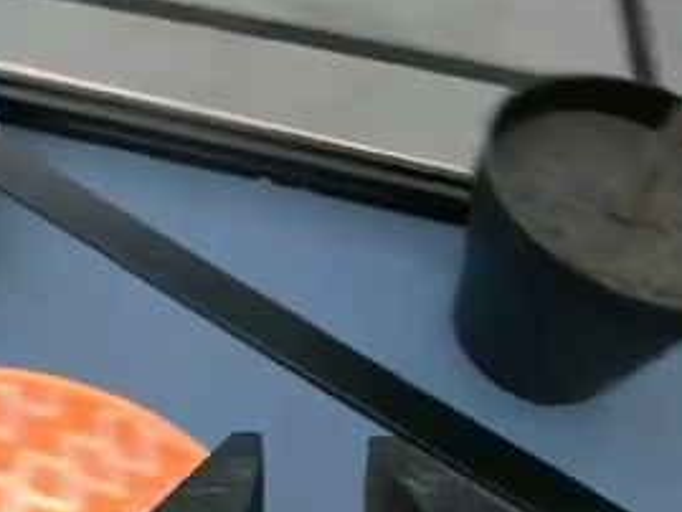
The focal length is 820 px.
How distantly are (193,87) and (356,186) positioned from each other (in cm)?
148.9

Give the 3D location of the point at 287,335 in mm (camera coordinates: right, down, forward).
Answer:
(-9, 14, 142)

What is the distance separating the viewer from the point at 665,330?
0.994 feet

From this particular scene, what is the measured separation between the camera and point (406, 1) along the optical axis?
218.6 centimetres

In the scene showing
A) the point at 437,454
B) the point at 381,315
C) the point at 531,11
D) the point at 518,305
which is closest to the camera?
the point at 437,454

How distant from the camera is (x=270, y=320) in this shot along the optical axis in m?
0.143

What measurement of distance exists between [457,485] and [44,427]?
78mm

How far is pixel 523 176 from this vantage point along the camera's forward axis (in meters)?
0.338

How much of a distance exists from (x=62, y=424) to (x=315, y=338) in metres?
0.046

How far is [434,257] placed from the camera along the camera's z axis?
16.62 inches

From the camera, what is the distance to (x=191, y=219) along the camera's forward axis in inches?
15.88

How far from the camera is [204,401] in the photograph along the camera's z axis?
0.338m

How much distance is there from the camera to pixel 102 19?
1.930 metres

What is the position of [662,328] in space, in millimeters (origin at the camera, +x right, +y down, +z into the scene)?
(111, 26, 301)

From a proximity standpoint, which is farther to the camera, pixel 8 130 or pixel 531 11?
pixel 531 11

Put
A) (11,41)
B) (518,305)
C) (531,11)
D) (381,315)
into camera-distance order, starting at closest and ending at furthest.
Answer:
(518,305)
(381,315)
(11,41)
(531,11)

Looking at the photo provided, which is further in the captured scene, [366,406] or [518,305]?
[518,305]

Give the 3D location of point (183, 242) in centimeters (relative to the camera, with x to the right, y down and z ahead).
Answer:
(-7.6, -0.6, 39.3)

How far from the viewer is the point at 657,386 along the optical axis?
39.5 centimetres

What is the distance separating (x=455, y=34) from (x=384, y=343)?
1.868 metres

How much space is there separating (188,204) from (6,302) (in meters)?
0.105

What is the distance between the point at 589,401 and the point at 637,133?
0.118m

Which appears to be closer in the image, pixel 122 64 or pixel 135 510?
pixel 135 510
